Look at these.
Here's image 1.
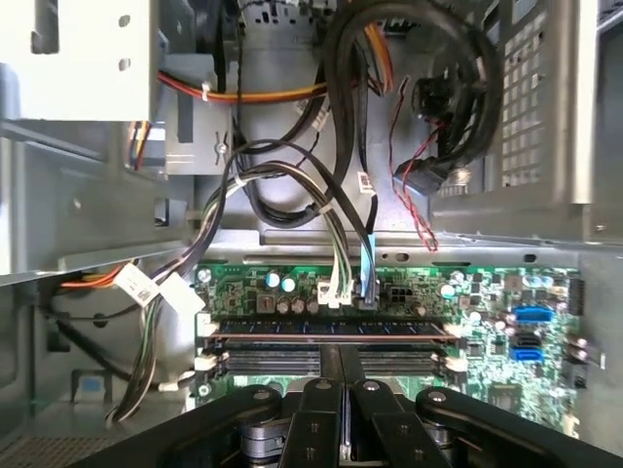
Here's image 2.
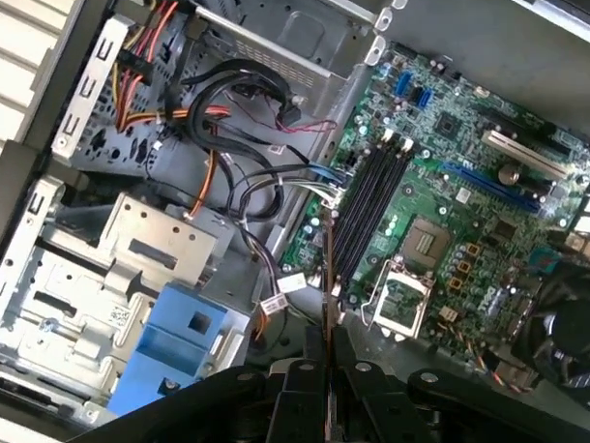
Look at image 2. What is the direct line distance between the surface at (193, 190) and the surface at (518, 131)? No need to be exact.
317 mm
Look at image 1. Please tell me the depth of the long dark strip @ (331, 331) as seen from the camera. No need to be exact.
About 217 mm from the camera.
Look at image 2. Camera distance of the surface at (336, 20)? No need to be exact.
Looks like 364 mm.
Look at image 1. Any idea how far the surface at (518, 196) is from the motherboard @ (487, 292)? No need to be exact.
approx 116 mm
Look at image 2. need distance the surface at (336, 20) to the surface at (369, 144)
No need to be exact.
About 124 mm, straight-line.
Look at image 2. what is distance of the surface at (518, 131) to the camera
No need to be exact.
Roughly 360 mm.
